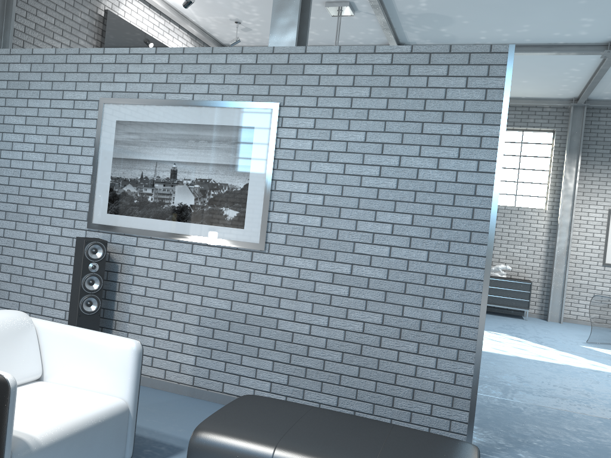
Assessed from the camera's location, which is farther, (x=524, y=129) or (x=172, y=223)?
(x=524, y=129)

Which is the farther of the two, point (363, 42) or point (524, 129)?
point (524, 129)

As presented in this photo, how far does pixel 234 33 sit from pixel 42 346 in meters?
6.19

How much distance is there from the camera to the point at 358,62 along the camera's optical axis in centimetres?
343

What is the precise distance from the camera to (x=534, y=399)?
4573mm

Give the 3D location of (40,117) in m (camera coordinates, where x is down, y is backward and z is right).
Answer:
(-0.90, -4.26, -2.13)

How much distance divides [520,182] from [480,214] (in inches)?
298

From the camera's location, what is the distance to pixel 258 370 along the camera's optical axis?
3.62m

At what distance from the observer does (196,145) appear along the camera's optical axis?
3785mm

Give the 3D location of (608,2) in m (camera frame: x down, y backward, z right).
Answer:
(-2.43, -5.66, 3.24)

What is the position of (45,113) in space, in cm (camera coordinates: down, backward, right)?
(-93, -425, -209)

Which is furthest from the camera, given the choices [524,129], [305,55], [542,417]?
[524,129]

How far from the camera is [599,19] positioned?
610cm

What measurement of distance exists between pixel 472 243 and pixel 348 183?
861 mm

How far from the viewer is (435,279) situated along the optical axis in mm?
3254

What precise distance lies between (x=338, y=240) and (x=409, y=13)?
4.21m

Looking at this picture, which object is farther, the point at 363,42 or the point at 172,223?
the point at 363,42

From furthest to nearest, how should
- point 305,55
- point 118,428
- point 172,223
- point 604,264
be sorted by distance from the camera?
point 604,264, point 172,223, point 305,55, point 118,428

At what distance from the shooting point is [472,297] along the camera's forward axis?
125 inches

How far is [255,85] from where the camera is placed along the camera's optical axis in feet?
12.0

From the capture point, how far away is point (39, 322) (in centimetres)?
280

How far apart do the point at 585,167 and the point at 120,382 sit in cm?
935

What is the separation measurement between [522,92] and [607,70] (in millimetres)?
1671
